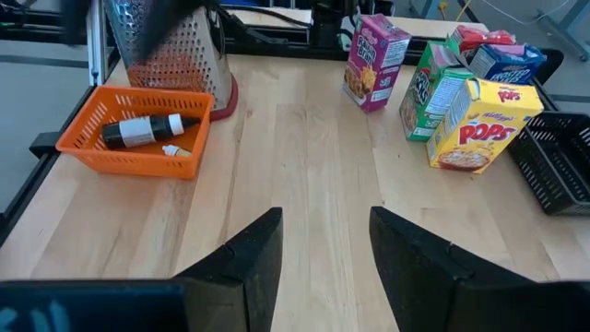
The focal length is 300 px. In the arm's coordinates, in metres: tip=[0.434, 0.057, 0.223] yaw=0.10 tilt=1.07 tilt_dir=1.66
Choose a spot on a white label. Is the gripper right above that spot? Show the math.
White label: at (143, 130)
Spot straight below the gripper: below the picture
Error right in the picture: about -0.202 m
Error up in the picture: about 0.224 m
Picture right, in the arm's axes = (cos(yaw), sin(yaw)) = (cos(0.10), sin(0.10)) = (0.995, 0.100)
Picture up, in the arm's axes = (-sin(yaw), cos(yaw)) = (-0.100, 0.995)
Move = error right * picture right + error up * picture up = -0.202 * (0.995, 0.100) + 0.224 * (-0.100, 0.995) = (-0.223, 0.203) m
Goal = tip + move = (0.434, 0.057) + (-0.223, 0.203) = (0.211, 0.260) m
Length of the move = sqrt((-0.223)^2 + 0.203^2) = 0.302 m
Lined up (within 0.02 m)? 0.302 >= 0.02, so no
